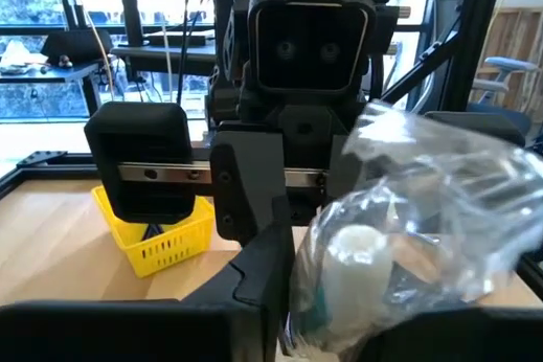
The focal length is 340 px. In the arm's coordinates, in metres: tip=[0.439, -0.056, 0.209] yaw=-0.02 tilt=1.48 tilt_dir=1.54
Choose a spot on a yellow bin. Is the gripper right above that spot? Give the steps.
Yellow bin: pixel (153, 253)
Spot straight below the gripper: below the image
Error right in the image ≈ -0.134 m
Error up in the image ≈ 0.209 m
Image right, in the arm's axes = (cos(yaw), sin(yaw)) = (cos(-0.02), sin(-0.02)) = (1.000, -0.020)
Image up, in the arm's axes = (-sin(yaw), cos(yaw)) = (0.020, 1.000)
Move = error right * image right + error up * image up = -0.134 * (1.000, -0.020) + 0.209 * (0.020, 1.000) = (-0.130, 0.212) m
New position = tip + move = (0.439, -0.056) + (-0.130, 0.212) = (0.309, 0.156) m
Length of the move = sqrt((-0.130)^2 + 0.212^2) = 0.249 m
Lined up (within 0.02 m)? 0.249 >= 0.02, so no
